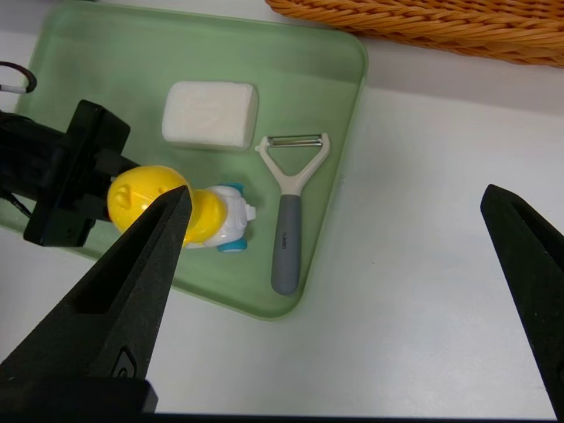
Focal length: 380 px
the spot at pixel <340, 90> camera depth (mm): 347
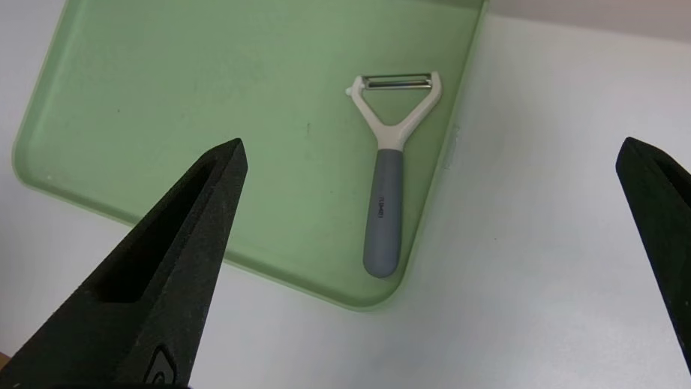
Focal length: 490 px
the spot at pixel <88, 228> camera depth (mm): 434
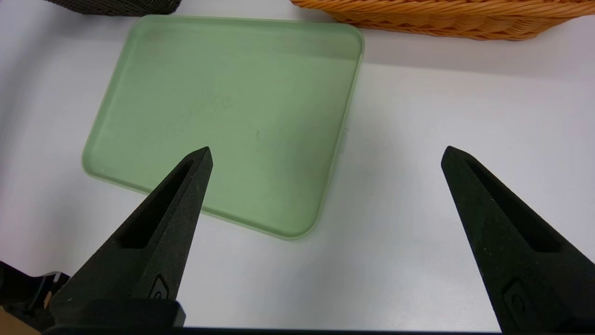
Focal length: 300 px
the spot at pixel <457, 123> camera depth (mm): 316
